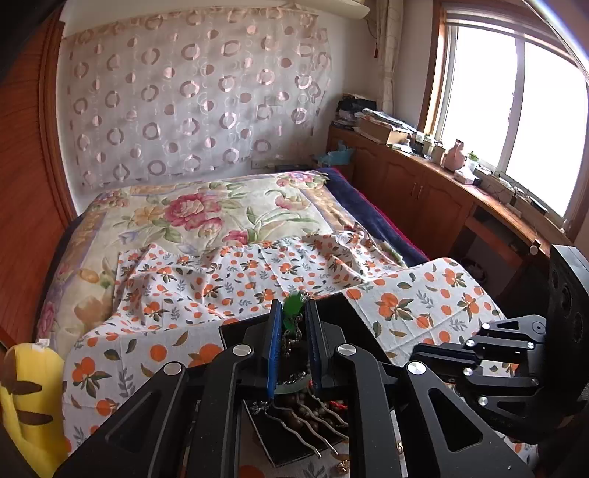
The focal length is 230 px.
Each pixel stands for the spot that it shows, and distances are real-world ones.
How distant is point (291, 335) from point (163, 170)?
196.4 centimetres

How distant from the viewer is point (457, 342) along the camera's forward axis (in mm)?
241

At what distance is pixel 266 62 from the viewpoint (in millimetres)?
1342

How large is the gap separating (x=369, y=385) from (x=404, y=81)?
2.262 m

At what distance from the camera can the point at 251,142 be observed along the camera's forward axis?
178.2cm

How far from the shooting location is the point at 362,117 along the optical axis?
158.9cm

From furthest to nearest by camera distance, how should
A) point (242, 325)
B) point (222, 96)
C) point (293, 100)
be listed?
point (293, 100), point (222, 96), point (242, 325)

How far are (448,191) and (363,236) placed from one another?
29.23 inches

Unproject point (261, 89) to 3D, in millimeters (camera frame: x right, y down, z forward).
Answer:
(-262, -1313, 1499)

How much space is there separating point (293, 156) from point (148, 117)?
1348 millimetres

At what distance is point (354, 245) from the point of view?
2.646 ft

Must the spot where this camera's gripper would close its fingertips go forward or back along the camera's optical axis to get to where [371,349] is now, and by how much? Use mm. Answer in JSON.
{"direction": "forward", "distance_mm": 57}

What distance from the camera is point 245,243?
2.579ft

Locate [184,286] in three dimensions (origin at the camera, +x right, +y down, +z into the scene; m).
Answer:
(-0.303, 0.101, 0.574)

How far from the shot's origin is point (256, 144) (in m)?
1.808

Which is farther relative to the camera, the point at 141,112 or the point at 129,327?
the point at 141,112

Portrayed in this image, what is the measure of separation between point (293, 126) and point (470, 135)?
4.985 feet

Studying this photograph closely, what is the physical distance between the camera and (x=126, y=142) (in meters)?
1.277

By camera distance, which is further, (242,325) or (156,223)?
(156,223)

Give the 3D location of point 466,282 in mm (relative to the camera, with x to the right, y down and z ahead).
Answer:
(332, 61, 339)

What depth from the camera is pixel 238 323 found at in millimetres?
188

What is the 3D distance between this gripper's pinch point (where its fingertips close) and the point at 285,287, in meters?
0.510

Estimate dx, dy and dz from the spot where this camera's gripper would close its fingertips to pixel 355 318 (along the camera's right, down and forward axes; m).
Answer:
(0.060, 0.032, 0.078)

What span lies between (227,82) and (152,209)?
1216 mm

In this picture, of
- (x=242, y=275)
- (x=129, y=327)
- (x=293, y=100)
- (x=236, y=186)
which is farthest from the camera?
(x=293, y=100)

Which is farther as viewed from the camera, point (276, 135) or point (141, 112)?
point (276, 135)

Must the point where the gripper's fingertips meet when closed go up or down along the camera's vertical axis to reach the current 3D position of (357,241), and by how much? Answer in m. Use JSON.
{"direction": "up", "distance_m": 0.068}
